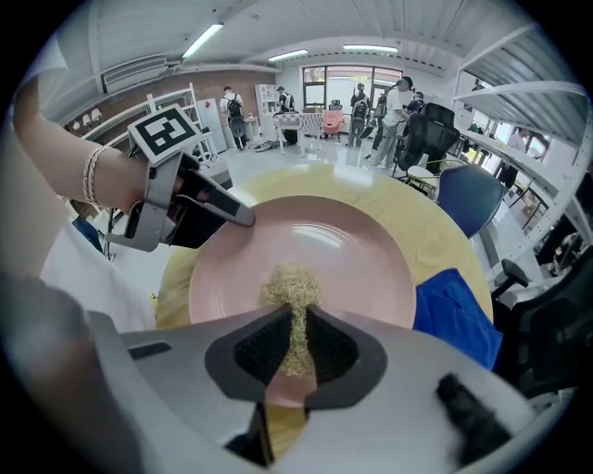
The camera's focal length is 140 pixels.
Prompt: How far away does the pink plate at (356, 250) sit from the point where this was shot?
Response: 169 mm.

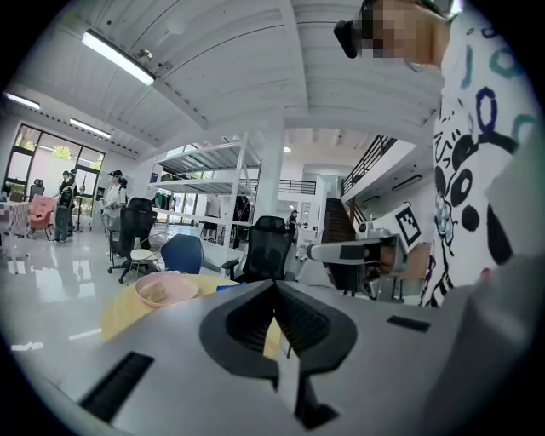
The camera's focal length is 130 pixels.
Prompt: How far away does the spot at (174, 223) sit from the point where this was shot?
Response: 5410 mm.

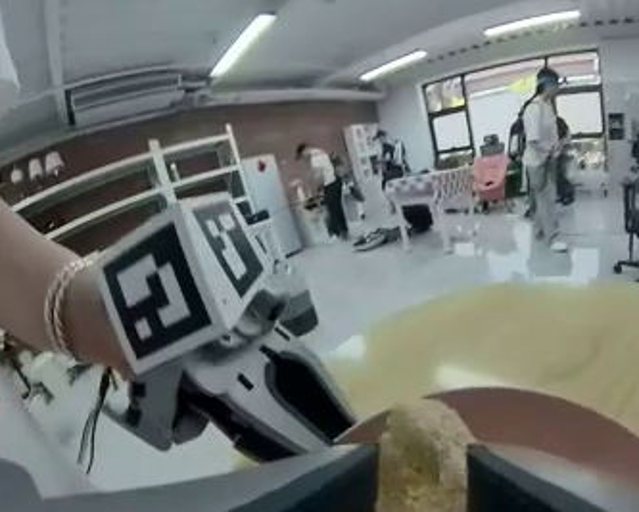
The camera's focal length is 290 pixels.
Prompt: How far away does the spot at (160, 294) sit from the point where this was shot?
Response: 136 mm.

